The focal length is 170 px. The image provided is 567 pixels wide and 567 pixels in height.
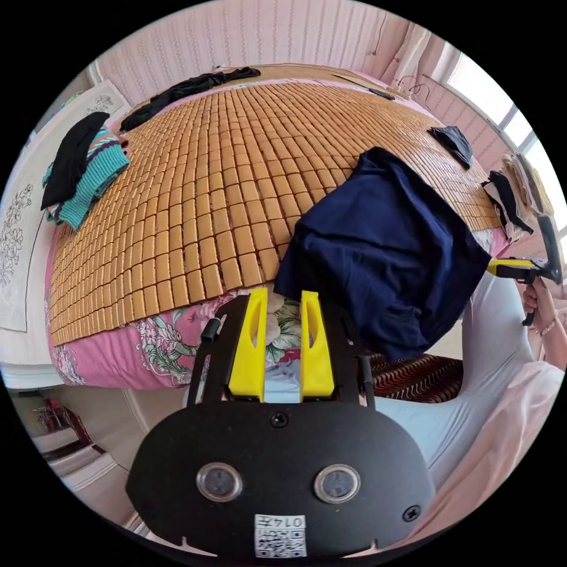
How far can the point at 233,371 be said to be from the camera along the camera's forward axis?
66mm

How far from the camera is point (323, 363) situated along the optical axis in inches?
2.76

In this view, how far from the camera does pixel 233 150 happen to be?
23.0 centimetres

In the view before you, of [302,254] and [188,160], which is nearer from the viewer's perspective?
[302,254]

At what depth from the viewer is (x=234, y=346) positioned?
0.08m

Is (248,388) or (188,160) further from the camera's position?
(188,160)

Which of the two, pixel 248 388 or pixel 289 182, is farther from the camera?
pixel 289 182

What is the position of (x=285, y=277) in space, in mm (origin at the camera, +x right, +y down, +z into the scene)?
(1, -13, 182)

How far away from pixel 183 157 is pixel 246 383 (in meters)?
0.39

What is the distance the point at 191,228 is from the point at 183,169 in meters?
0.15

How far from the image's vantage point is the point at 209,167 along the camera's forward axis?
21.8cm

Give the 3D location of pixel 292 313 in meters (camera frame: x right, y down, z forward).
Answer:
(0.008, 0.027, 0.186)

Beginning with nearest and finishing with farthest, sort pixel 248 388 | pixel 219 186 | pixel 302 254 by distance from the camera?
pixel 248 388
pixel 302 254
pixel 219 186

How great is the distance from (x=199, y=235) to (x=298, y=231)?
12.9 cm

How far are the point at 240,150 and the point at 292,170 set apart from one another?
0.371ft

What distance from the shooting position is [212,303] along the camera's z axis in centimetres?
18.4

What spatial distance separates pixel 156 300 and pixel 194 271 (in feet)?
0.22

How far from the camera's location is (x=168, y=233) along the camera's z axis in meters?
0.20

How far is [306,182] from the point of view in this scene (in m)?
0.22

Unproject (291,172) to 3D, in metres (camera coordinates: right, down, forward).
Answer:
(0.010, -0.179, 0.219)

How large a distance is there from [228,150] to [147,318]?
306 mm

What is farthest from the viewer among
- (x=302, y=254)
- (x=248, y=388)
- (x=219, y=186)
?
(x=219, y=186)

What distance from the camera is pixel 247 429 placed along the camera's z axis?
42 mm
